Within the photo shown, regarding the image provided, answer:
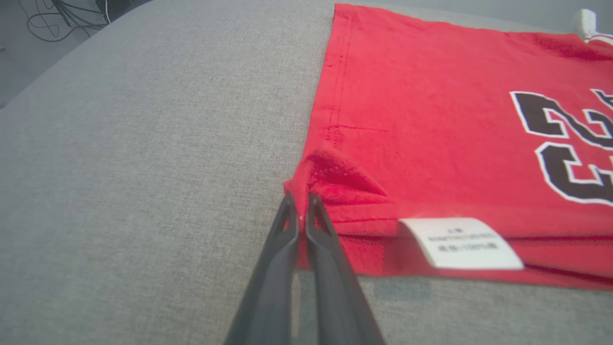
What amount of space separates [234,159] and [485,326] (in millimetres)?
149

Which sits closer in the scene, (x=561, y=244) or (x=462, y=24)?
(x=561, y=244)

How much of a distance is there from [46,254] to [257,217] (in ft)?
0.36

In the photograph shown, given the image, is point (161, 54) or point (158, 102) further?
point (161, 54)

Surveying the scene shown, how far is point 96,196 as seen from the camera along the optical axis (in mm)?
132

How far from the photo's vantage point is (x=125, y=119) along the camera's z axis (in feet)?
0.54

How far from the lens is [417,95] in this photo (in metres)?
0.17

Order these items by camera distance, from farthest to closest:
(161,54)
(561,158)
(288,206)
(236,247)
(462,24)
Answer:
(462,24), (161,54), (561,158), (236,247), (288,206)

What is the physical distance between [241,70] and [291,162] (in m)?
0.10

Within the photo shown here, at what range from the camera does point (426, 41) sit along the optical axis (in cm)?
21.1

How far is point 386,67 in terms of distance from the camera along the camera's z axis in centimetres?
18.6

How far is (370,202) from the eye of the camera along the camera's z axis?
11.8cm

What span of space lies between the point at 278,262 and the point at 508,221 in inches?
4.64

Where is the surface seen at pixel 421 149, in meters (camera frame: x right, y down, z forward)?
(0.070, -0.010, 0.141)

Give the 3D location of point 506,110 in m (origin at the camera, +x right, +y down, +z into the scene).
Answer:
(0.142, -0.039, 0.161)

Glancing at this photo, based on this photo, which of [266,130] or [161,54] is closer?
[266,130]

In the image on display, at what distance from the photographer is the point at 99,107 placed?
0.569ft

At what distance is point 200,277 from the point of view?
0.362 feet

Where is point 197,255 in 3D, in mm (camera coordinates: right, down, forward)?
(-52, 43, 115)

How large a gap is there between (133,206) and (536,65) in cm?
32.3

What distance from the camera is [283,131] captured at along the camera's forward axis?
0.15m

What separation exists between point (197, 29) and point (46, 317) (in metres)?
0.25

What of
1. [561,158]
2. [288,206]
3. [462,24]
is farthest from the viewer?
[462,24]
